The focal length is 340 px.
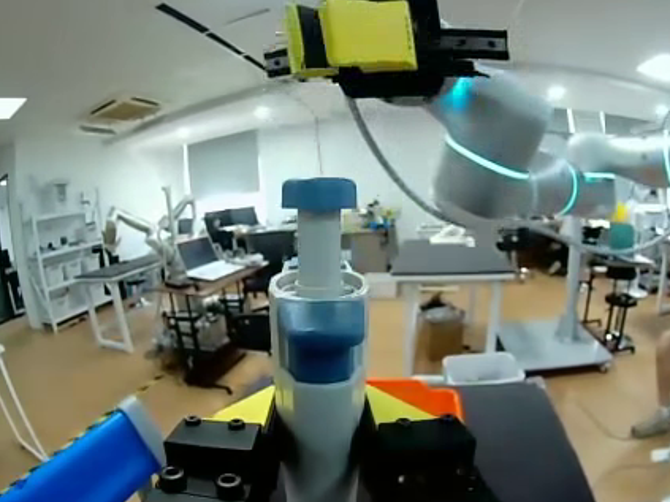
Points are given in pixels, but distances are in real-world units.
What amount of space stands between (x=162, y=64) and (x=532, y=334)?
3884 mm

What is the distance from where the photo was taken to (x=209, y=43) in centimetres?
231.3

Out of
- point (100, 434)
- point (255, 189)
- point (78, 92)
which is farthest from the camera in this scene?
point (255, 189)

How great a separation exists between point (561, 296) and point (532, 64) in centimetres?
264.8

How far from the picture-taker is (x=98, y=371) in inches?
86.71

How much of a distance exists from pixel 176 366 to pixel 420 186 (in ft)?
13.506

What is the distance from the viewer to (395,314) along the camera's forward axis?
3296mm

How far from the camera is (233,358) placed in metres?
2.490

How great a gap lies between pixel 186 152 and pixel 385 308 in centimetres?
490.8

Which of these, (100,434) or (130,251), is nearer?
(100,434)

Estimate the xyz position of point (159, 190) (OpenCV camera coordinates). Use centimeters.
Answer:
(-315.5, -111.5, 542.9)

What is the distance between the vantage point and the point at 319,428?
87 millimetres

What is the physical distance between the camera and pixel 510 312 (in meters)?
3.011

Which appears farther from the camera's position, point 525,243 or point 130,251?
point 130,251

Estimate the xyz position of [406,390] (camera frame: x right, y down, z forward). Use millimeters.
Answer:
(136, 260, 584)

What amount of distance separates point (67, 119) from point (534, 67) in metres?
5.528

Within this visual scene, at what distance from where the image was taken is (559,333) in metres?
2.037

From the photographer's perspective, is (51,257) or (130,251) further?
(130,251)

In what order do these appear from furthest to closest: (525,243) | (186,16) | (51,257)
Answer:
(525,243), (51,257), (186,16)

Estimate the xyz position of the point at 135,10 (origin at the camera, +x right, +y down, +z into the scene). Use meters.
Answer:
(-1.283, -1.623, 1.503)

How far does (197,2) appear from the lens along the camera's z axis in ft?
5.413

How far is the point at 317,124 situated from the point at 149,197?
3151 mm

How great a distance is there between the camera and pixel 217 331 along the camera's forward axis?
2.585m
